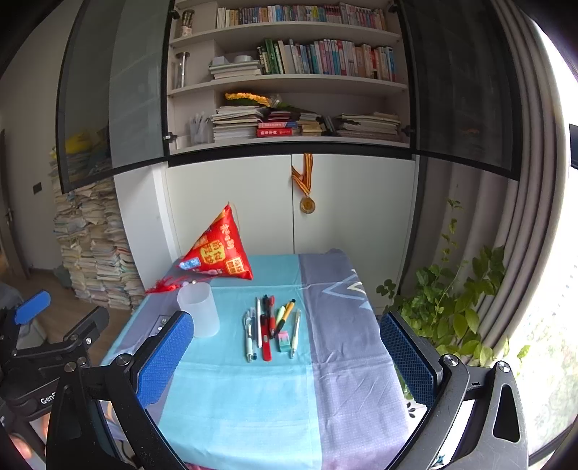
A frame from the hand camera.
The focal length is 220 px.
<question>How far is the potted plant @ [452, 307] from me, looking through this camera? I need it in inches. Use a full sentence.</question>
<answer>From the viewpoint of this photo, the potted plant @ [452, 307] is 20.8 inches away.</answer>
<question>what depth is the small pink-green eraser @ [284, 341] at
I need it in inches. Use a full sentence.</question>
<answer>The picture puts the small pink-green eraser @ [284, 341] at a depth of 15.7 inches.</answer>
<question>Of the two, the spot at [274, 409] and the spot at [405, 194], which is closest to the camera? Use a full sentence.</question>
<answer>When the spot at [274, 409] and the spot at [405, 194] are compared by distance to the camera, the closer is the spot at [274, 409].</answer>
<question>ok so the spot at [116, 338] and the spot at [282, 240], which one is further away from the camera in this shot
Use a full sentence.</question>
<answer>Of the pair the spot at [116, 338] and the spot at [282, 240], the one farther out is the spot at [282, 240].</answer>
<question>Checking: how far is the spot at [338, 82] from my camera right now? I need it in inches. Use a full sentence.</question>
<answer>From where the picture was taken, the spot at [338, 82] is about 28.1 inches away.</answer>
